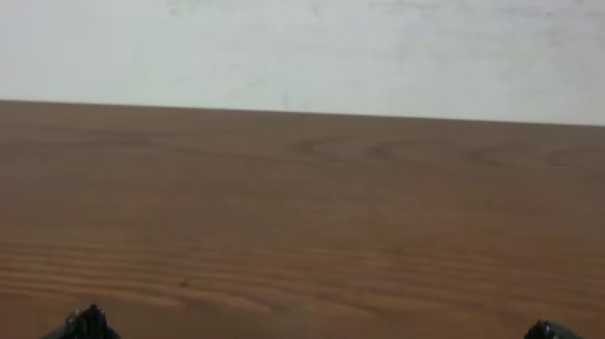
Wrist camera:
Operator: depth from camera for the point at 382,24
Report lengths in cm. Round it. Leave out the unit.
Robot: 56
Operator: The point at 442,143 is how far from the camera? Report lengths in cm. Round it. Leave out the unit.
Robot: 55
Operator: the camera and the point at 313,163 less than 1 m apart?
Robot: Yes
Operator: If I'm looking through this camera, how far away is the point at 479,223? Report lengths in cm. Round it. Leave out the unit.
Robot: 41
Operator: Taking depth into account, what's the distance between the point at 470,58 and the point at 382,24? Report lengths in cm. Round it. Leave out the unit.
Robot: 12
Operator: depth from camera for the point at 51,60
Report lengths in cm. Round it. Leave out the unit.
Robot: 61
